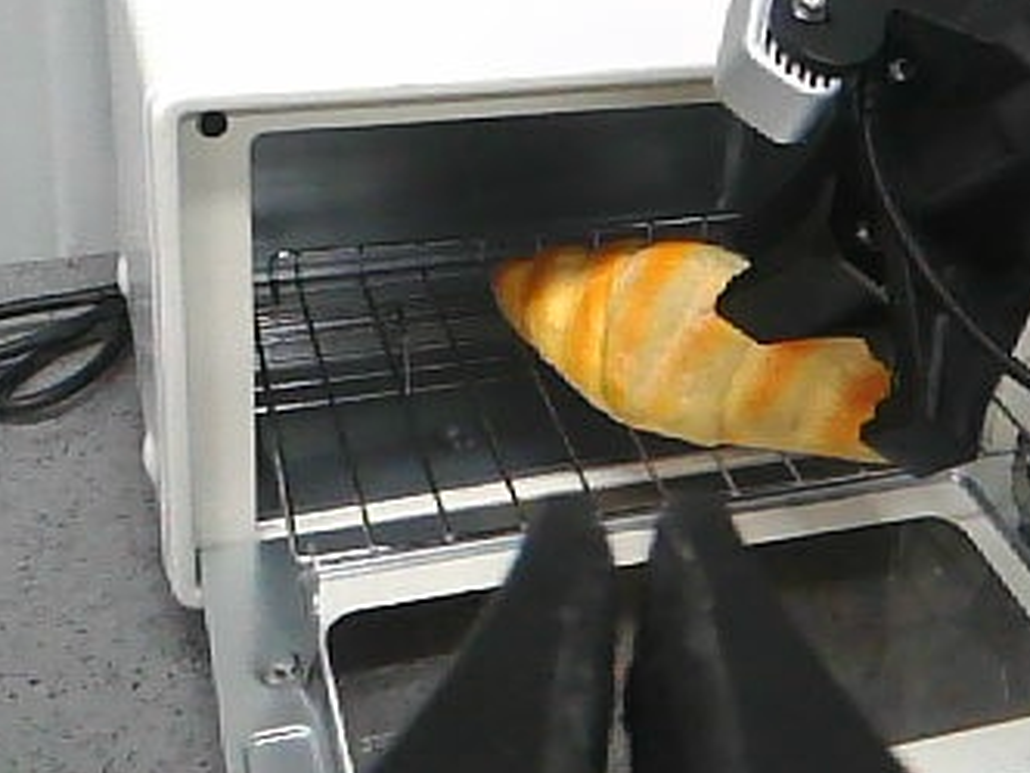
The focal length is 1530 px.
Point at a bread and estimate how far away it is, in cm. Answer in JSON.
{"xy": [622, 318], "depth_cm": 48.8}
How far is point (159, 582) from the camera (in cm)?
53.0
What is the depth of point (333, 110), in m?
0.419
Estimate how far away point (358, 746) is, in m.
0.446
